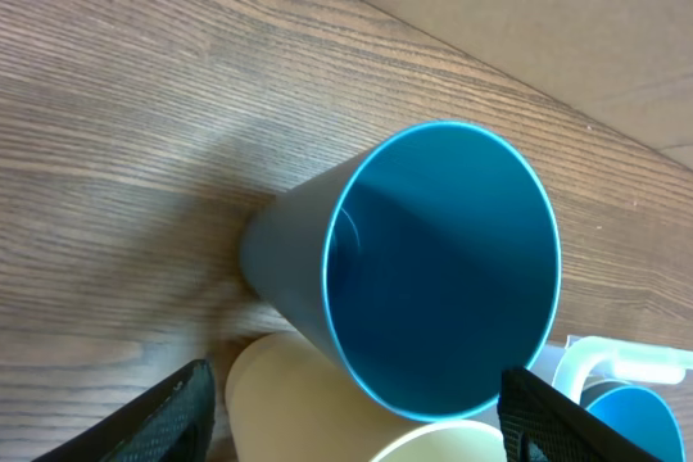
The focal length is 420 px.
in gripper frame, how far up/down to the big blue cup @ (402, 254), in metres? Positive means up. -0.038
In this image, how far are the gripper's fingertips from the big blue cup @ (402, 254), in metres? 0.135
